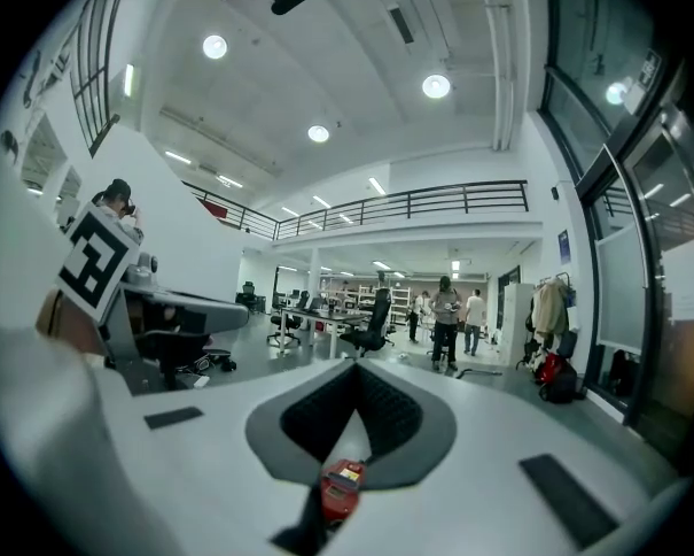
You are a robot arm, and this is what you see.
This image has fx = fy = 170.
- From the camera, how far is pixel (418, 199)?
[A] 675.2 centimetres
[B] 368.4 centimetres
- B
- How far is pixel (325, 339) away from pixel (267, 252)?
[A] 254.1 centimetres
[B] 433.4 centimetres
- B
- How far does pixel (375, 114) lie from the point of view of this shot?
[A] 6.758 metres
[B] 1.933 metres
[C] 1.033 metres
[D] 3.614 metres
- D
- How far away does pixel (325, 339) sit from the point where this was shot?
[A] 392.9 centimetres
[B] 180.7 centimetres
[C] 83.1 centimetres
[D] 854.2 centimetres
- A
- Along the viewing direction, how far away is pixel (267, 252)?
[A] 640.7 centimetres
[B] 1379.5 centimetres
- A
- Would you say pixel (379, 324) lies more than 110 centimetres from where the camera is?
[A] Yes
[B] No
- A
